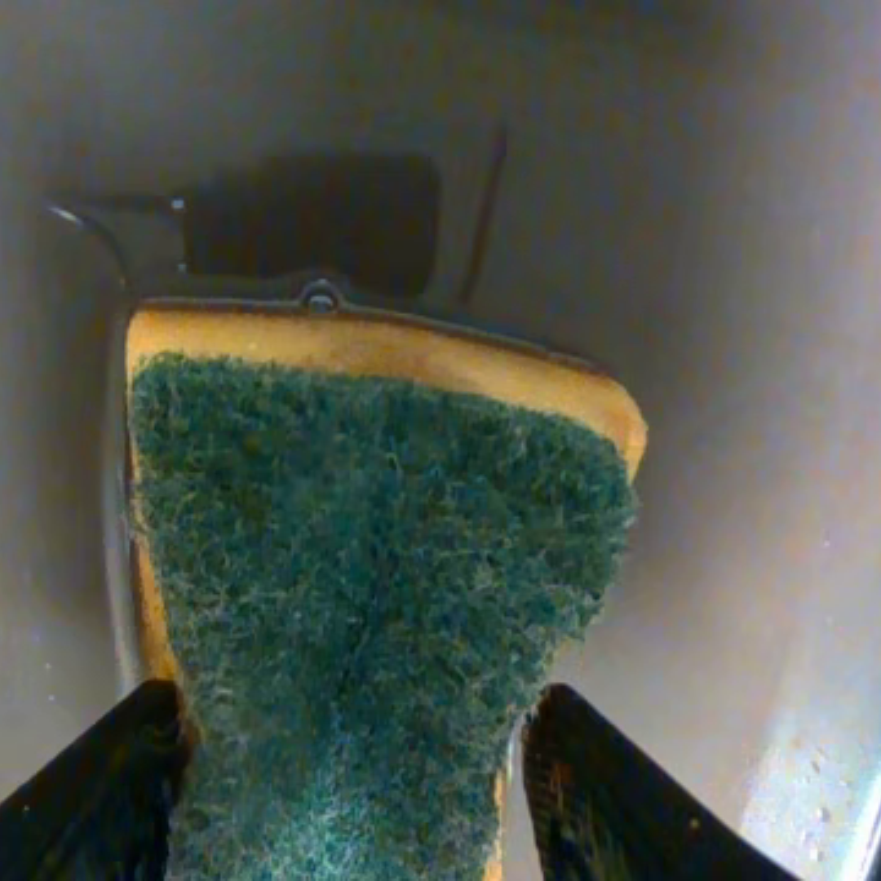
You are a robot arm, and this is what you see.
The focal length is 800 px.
(1) Sideways adjustment for the sponge at x=385, y=515? I need it in metres.
Solution: Right by 0.004m.
